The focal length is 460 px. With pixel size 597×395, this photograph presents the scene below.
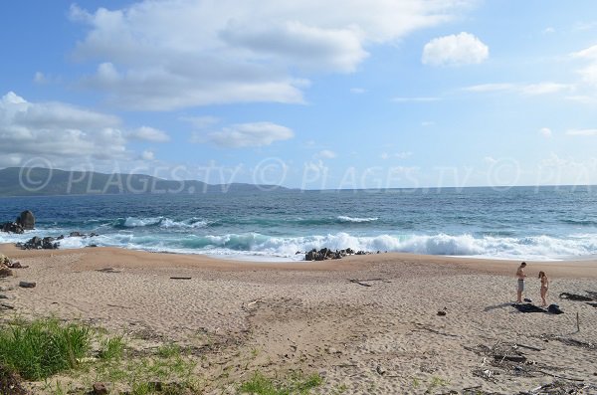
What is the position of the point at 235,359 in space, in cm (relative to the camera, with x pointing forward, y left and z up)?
(753, 103, -265)

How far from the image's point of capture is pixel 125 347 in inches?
295

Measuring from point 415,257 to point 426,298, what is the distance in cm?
885

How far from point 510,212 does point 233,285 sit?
40750 millimetres

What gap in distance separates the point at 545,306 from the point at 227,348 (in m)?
8.61

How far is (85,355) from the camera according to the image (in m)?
6.81

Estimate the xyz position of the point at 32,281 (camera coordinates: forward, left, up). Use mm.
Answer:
(13148, 7610, -2390)

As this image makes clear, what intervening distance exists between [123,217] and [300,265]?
118 feet

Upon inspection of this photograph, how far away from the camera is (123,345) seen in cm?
741

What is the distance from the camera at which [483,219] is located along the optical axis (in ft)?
134

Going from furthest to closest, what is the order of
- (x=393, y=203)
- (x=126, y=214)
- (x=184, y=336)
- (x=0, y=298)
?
(x=393, y=203) → (x=126, y=214) → (x=0, y=298) → (x=184, y=336)

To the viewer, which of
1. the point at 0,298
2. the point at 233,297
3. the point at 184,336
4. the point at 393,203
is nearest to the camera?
the point at 184,336

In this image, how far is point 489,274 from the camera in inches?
675

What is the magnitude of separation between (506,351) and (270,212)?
144ft

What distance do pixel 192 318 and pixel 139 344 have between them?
207cm

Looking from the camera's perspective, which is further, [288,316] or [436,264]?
[436,264]

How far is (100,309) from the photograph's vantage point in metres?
10.1

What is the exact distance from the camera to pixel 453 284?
14789 millimetres

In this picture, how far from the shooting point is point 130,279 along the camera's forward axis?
563 inches

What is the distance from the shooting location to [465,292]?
533 inches

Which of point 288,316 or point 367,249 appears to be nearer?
point 288,316

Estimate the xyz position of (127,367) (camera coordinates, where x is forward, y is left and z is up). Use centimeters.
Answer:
(665, 247, -246)

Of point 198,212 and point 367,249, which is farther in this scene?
point 198,212
